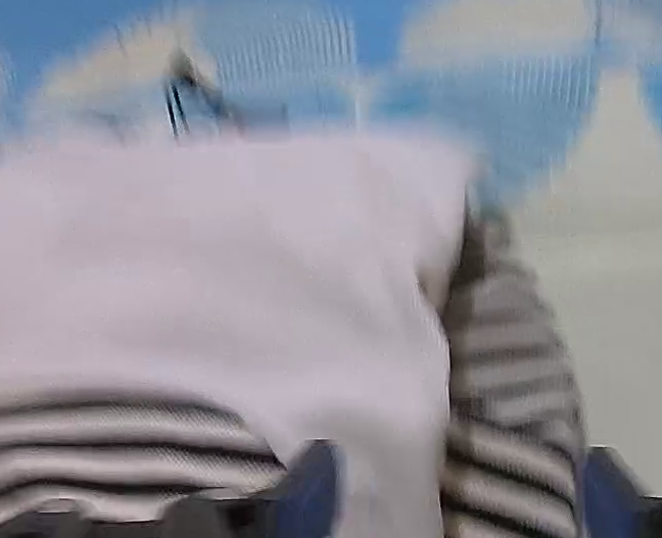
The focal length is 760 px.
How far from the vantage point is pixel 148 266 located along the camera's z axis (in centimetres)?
28.5

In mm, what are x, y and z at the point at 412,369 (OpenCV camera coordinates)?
(26, 32, 244)

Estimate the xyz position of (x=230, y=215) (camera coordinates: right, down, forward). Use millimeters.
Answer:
(-39, -20, 295)

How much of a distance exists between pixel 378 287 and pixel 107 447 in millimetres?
107

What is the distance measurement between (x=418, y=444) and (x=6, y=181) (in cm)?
24.1

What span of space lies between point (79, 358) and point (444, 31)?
1.165 feet

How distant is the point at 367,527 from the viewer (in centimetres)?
22.7

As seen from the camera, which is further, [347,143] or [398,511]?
[347,143]

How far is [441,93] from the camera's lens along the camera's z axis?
18.02 inches

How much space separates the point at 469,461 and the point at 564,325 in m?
0.099

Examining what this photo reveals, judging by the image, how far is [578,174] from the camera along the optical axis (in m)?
0.379

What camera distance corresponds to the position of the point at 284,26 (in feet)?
1.873

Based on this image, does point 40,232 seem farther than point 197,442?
Yes

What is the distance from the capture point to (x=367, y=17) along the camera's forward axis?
0.547 m

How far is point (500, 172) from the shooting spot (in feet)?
1.298

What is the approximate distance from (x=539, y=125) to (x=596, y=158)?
0.144ft

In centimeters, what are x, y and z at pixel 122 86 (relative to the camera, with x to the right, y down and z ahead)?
(-16.5, -14.0, 56.7)

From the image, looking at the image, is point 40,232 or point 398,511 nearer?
point 398,511

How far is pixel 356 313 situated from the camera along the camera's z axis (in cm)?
26.0

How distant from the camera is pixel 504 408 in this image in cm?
25.4
